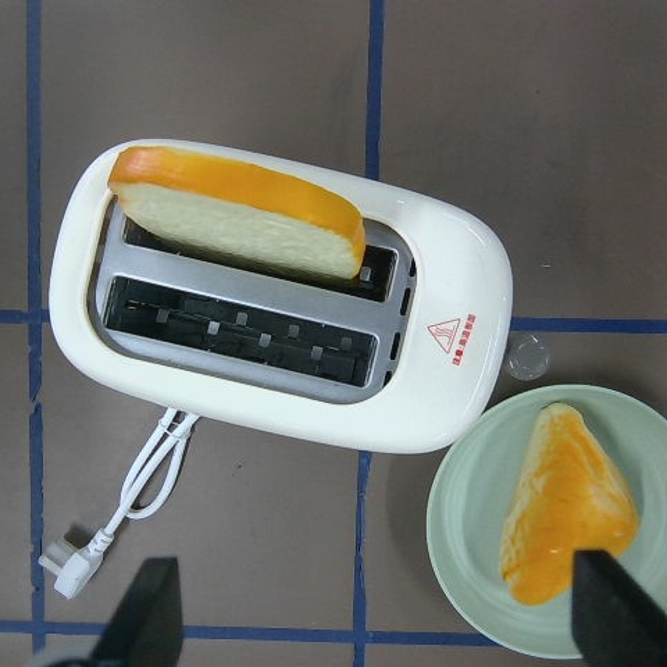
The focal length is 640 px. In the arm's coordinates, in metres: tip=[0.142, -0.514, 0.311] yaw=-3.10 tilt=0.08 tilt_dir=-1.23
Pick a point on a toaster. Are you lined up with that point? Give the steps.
Toaster: pixel (378, 361)
Spot straight below the gripper: (357, 449)
Offset right in the picture ≈ 0.011 m
Offset up in the picture ≈ 0.043 m
Picture right, in the arm's axes = (cos(yaw), sin(yaw)) = (cos(-3.10), sin(-3.10)) = (-0.999, -0.042)
Picture up, in the arm's axes = (-sin(yaw), cos(yaw)) = (0.042, -0.999)
Move = offset right × picture right + offset up × picture up = 0.011 × (-0.999, -0.042) + 0.043 × (0.042, -0.999) = (-0.009, -0.043) m
Target = tip + move = (0.142, -0.514) + (-0.009, -0.043) = (0.133, -0.557) m
Distance to move = √((-0.009)² + (-0.043)²) = 0.044 m
Lined up (within 0.02 m)? 0.044 ≥ 0.02, so no
